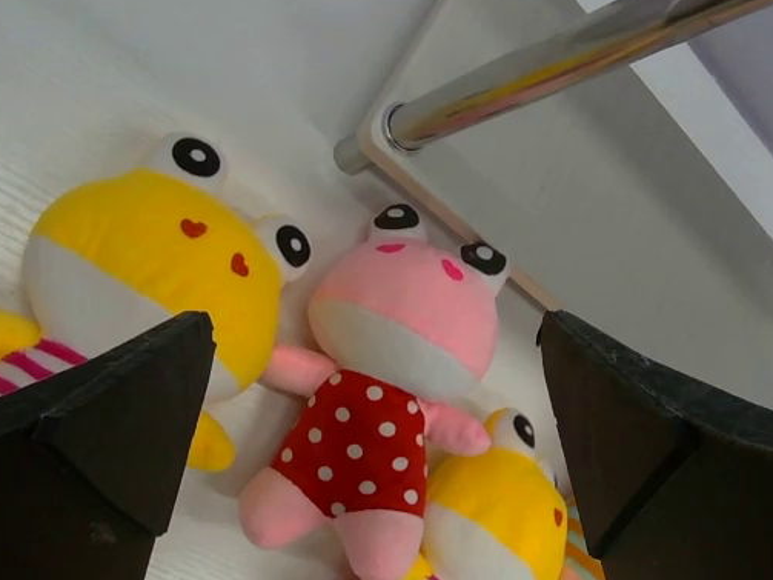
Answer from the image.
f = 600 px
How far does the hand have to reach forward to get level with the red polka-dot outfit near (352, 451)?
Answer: 1.4 in.
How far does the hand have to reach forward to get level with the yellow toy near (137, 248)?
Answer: 3.1 in.
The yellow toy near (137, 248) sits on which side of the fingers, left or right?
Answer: Left, judging by the image.
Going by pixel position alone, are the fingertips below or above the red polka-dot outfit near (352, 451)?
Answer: The fingertips appear above the red polka-dot outfit near (352, 451) in the frame.
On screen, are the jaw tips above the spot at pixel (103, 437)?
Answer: Yes.
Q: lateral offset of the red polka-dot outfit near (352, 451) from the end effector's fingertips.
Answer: From here, 0.7 in left.
